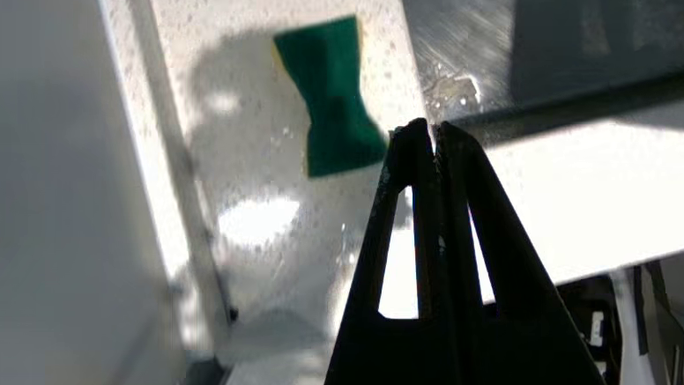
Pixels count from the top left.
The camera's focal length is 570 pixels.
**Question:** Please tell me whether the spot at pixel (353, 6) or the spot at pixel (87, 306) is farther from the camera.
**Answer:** The spot at pixel (353, 6).

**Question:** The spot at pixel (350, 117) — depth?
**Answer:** Approximately 14.4 inches.

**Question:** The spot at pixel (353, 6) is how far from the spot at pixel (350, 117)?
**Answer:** Approximately 2.9 inches.

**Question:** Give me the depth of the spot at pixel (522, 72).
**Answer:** Approximately 22.6 inches.

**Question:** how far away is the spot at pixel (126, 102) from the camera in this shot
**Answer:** Approximately 12.9 inches.

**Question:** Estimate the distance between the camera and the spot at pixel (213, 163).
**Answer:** Approximately 14.8 inches.

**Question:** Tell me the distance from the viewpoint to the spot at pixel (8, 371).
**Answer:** Approximately 7.3 inches.

